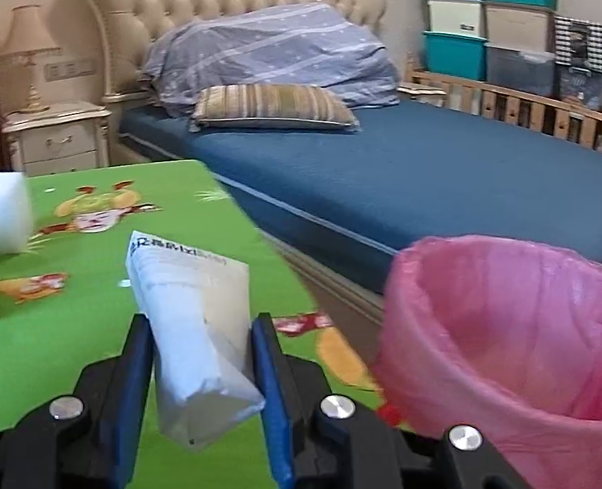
the blue bed at x=378, y=176 rearward offset from the crumpled white packet at x=198, y=329: 89.3 cm.
distance the blue bed at x=378, y=176 to the surface at x=281, y=154: 28.6 cm.
estimated depth of the nightstand at x=56, y=135: 147.8 cm.
additional distance the pink-lined bin at x=530, y=363 beyond the surface at x=74, y=372: 15.2 cm.
